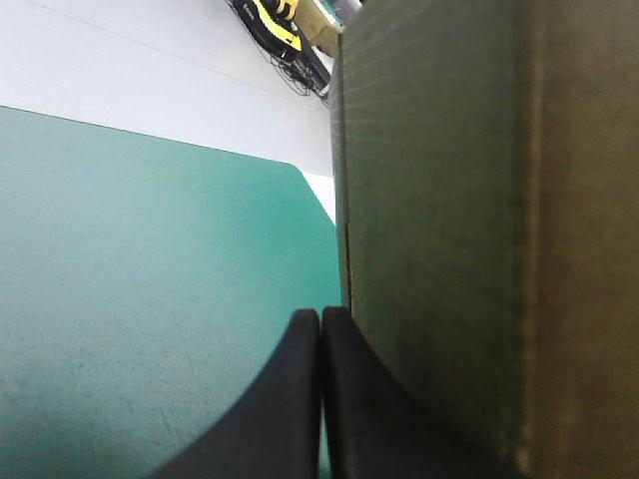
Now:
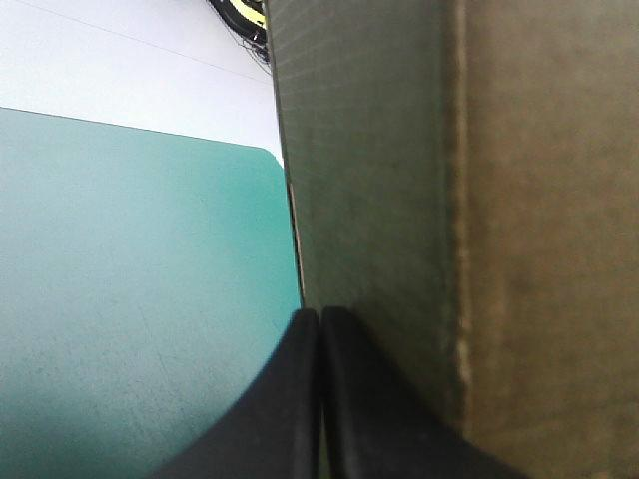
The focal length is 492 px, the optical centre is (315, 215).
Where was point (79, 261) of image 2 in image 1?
[118, 265]
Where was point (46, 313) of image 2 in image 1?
[87, 312]
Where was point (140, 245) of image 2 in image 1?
[173, 252]
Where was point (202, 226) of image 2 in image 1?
[231, 236]
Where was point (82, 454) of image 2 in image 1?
[116, 449]
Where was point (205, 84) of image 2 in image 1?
[231, 98]
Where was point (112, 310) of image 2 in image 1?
[146, 313]
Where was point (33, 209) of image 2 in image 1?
[78, 213]
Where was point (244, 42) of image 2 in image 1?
[272, 59]
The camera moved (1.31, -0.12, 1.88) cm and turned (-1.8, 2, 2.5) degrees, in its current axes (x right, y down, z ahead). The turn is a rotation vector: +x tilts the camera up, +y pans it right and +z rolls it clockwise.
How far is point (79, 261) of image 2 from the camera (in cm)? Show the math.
In image 1: (118, 265)
Lens distortion: small
Without the rotation = (118, 265) rotated by (1.8, -2, -2.5) degrees = (100, 259)
Parallax in x = 100 - 79 = 21 px
Pixels from centre = 100 - 315 = -215 px
Depth = (focal length · move right - pixels from centre · move ahead) / parallax = (492 · 1.31 - (-215) · 1.88) / 21 = (644.52 - (-404.2)) / 21 = 1048.72 / 21 = 49.9 cm
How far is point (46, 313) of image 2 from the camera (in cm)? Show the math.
In image 1: (87, 312)
Lens distortion: small
Without the rotation = (87, 312) rotated by (1.8, -2, -2.5) degrees = (71, 308)
Parallax in x = 71 - 46 = 25 px
Pixels from centre = 71 - 315 = -244 px
Depth = (focal length · move right - pixels from centre · move ahead) / parallax = (492 · 1.31 - (-244) · 1.88) / 25 = (644.52 - (-458.72)) / 25 = 1103.24 / 25 = 44.1 cm
